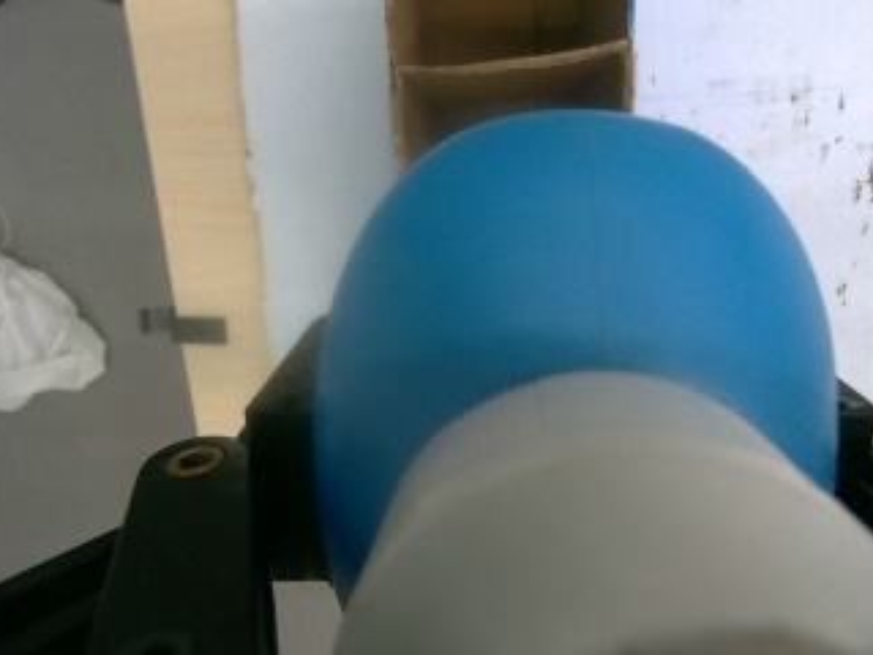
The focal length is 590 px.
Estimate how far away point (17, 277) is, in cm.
112.0
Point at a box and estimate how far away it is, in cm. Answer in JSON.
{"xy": [497, 77], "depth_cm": 25.1}
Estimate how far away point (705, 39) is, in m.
0.386
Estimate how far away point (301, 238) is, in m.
0.431
